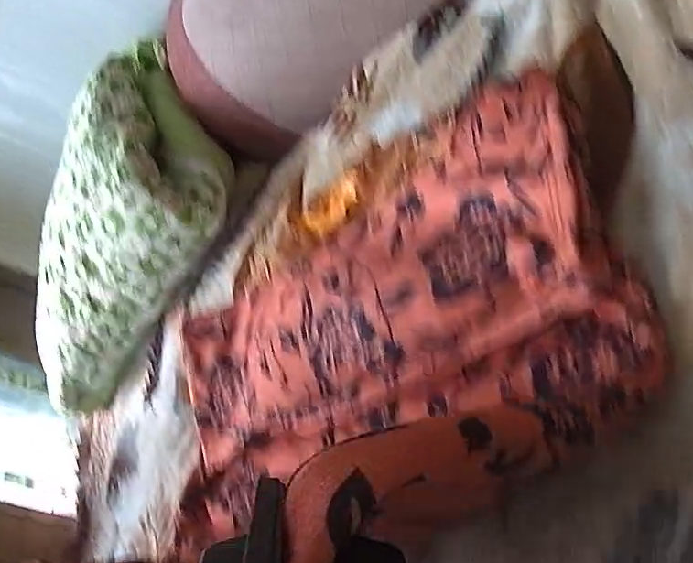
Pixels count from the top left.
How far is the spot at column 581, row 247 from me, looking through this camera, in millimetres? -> About 280 millimetres
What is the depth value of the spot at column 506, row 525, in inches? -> About 10.8 inches
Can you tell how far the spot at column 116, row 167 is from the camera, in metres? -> About 0.682 metres
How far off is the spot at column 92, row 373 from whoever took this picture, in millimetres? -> About 812 millimetres
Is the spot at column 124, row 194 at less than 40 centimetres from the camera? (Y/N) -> N
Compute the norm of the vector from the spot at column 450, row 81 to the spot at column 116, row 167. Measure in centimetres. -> About 44.5 centimetres
